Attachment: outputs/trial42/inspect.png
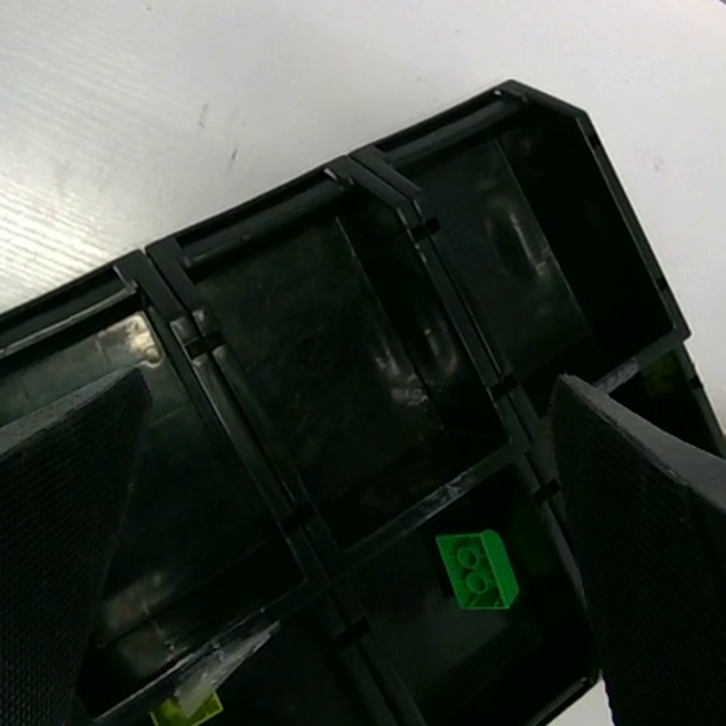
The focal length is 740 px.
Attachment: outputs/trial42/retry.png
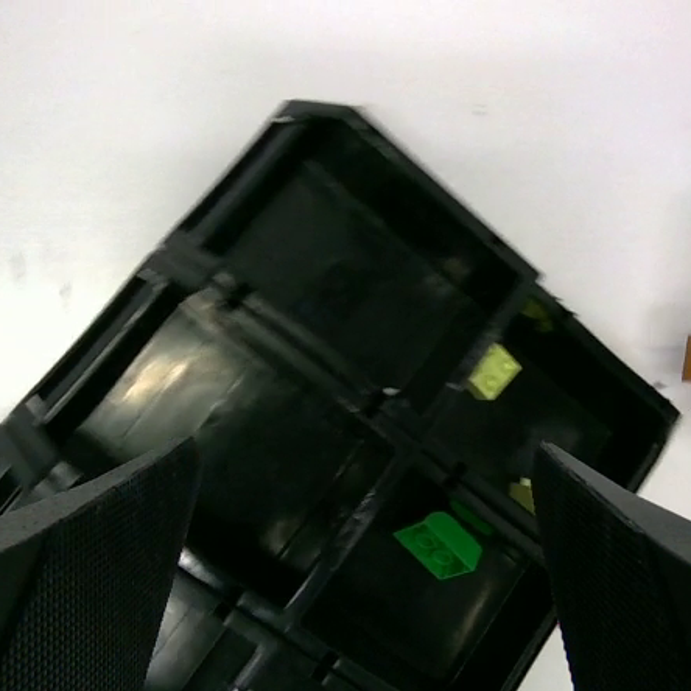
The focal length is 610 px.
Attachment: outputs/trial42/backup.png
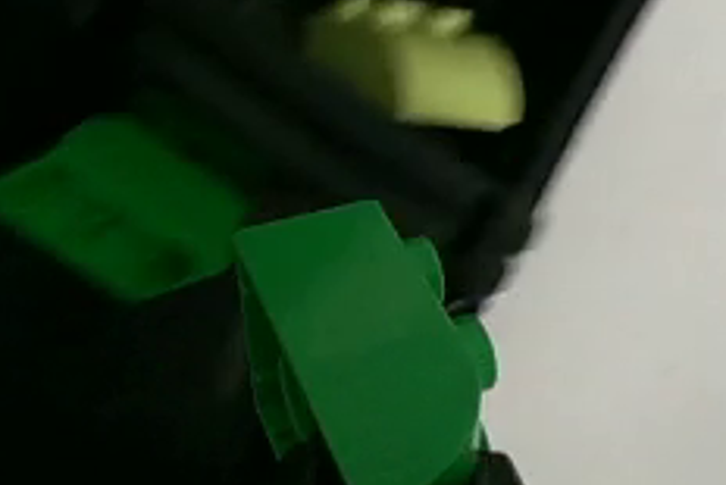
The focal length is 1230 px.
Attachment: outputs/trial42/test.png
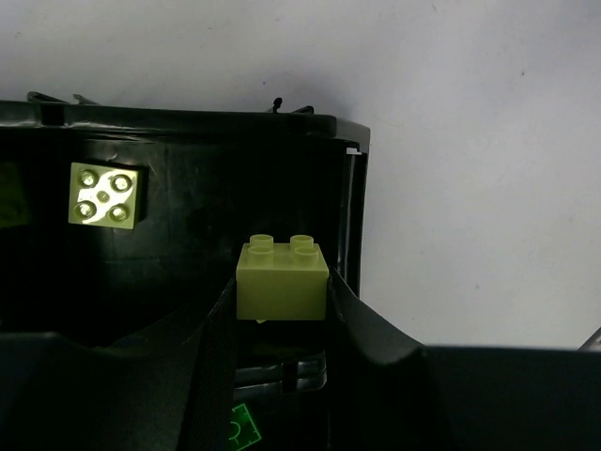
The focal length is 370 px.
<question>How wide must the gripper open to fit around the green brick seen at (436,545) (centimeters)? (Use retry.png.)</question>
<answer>4.8</answer>
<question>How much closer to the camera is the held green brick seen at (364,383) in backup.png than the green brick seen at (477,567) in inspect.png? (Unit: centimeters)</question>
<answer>29.6</answer>
